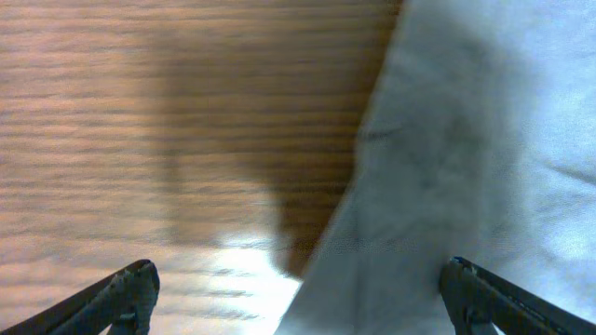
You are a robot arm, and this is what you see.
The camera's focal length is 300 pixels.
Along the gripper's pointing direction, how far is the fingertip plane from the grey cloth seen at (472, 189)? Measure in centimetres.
About 4.0 cm
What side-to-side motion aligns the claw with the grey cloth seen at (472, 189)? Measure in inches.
Right by 2.9 in
